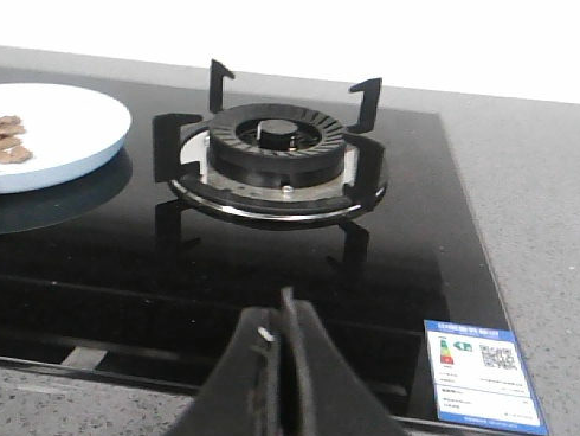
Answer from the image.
Q: Could you tell me how far apart the point at <256, 314> and the point at <398, 431> really are?
(a) 2.3 cm (b) 7.2 cm (c) 4.1 cm (d) 1.3 cm
A: (c)
Q: Give an estimate of the distance between the point at <309, 342> and the point at <104, 380>.
(a) 10.2 cm (b) 7.2 cm (c) 14.4 cm (d) 20.3 cm
A: (d)
Q: Which is more close to camera, the point at <309, 342> or the point at <510, 257>?
(a) the point at <309, 342> (b) the point at <510, 257>
A: (a)
Q: Given the point at <247, 52> and the point at <256, 314>, return the one closer to the camera.
(a) the point at <256, 314> (b) the point at <247, 52>
A: (a)
